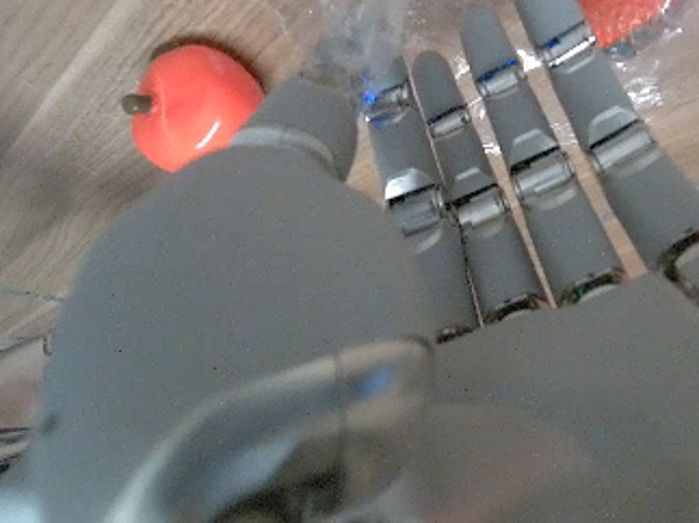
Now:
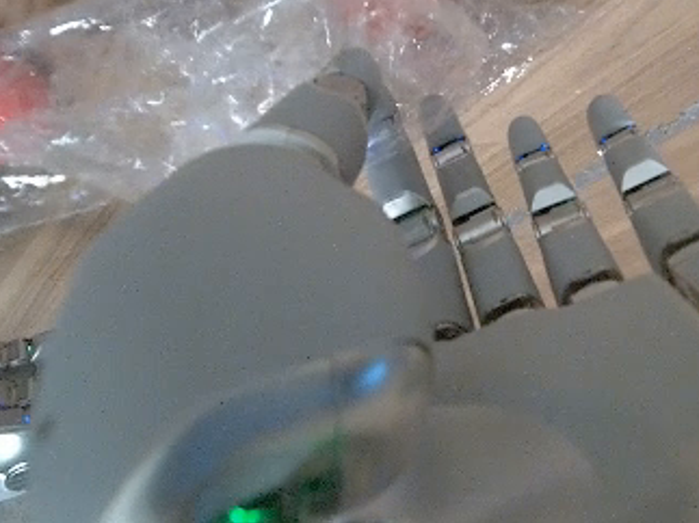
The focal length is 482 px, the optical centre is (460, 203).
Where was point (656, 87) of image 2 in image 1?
out of view
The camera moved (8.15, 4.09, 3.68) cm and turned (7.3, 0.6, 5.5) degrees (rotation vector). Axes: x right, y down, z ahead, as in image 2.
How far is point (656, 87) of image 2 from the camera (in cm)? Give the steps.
In image 1: out of view, so can't triangulate
Depth by eye ≈ 29.0 cm
